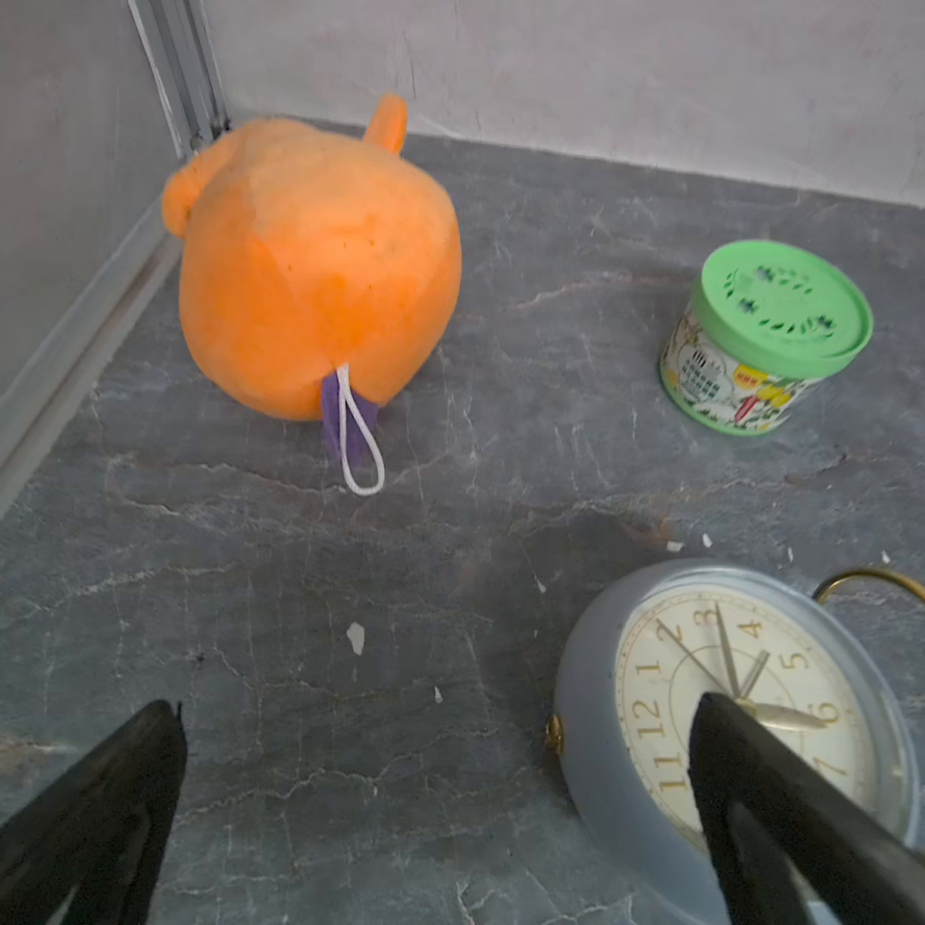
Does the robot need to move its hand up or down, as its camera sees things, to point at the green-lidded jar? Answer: up
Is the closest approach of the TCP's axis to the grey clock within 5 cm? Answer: no
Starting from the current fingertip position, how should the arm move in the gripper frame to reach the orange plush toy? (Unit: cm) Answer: left by 3.8 cm, up by 6.1 cm, forward by 11.0 cm
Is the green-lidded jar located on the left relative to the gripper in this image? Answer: no
